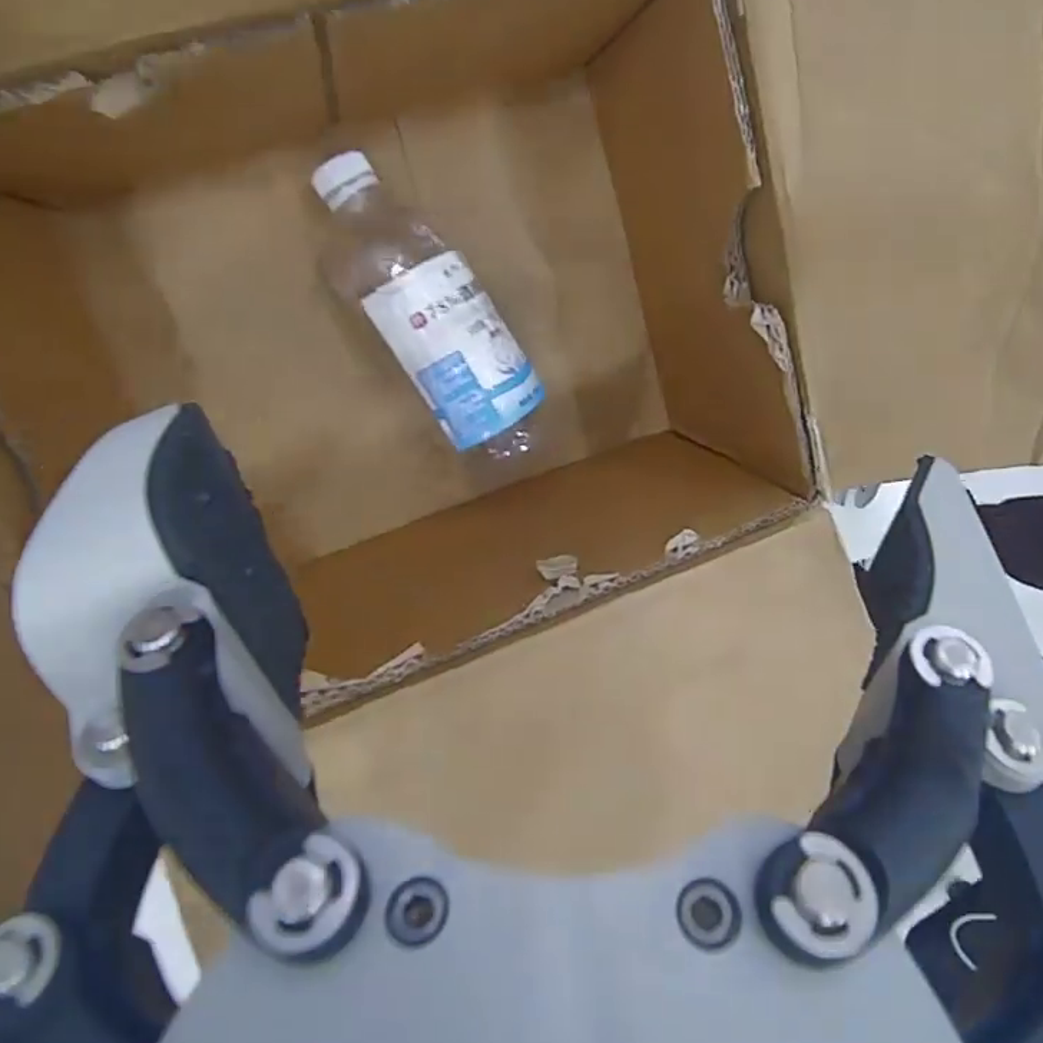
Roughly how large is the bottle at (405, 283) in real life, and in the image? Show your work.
Real size ≈ 18.9 cm
Endpoints: (317, 169), (535, 452)
Size in the image = √((535 - 317)² + (452 - 169)²) = 357 px
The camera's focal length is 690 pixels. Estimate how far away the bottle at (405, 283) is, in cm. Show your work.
Depth = focal length × real size / size in the image = 690 × 18.9 / 357 = 36.5 cm
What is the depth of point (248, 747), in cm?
7.7
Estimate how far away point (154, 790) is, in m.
0.072
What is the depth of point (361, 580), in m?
0.349
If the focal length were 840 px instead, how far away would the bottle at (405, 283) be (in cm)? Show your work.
Depth = focal length × real size / size in the image = 840 × 18.9 / 357 = 44.5 cm
